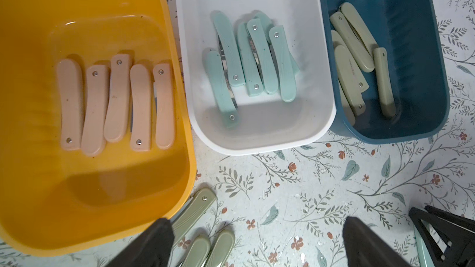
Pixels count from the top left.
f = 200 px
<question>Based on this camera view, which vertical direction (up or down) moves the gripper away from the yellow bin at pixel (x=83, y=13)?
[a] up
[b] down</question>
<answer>[b]</answer>
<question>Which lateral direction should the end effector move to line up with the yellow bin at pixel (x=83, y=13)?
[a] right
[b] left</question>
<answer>[b]</answer>
